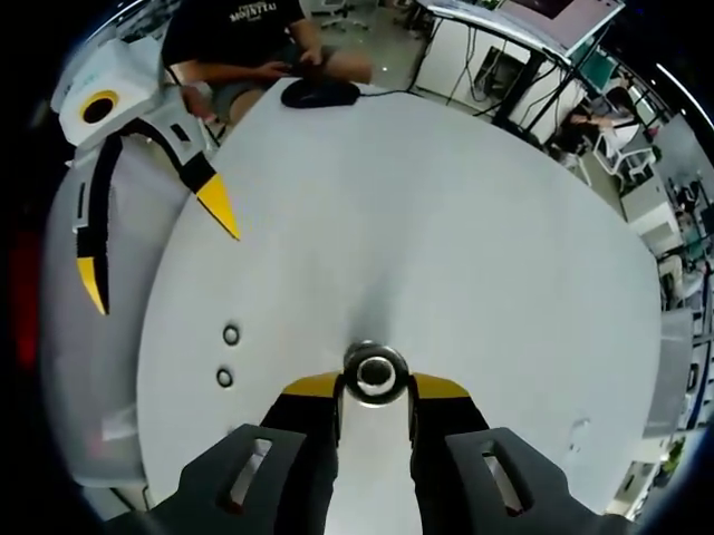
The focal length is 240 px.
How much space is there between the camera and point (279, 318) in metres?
0.193

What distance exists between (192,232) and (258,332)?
137mm

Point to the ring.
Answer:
[353,367]

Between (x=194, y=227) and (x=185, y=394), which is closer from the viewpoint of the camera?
(x=185, y=394)

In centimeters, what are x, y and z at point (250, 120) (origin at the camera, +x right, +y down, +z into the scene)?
(-16.2, -21.3, 25.4)

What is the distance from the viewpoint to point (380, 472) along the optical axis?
0.529 ft

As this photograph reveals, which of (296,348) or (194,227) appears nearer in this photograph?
(296,348)

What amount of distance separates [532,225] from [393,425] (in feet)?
0.926

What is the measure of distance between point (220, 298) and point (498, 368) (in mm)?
279

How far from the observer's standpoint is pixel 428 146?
0.260 meters

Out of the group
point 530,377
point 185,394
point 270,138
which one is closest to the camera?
point 185,394

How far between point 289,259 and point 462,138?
0.905ft

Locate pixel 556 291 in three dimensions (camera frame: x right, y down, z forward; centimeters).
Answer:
(24.0, 2.4, 22.7)

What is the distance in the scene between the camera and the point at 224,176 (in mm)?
227

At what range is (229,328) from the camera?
18.5 cm

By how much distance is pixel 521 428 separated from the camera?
18.0 centimetres

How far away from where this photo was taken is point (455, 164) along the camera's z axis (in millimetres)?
257

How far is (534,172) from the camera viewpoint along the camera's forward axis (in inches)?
10.92
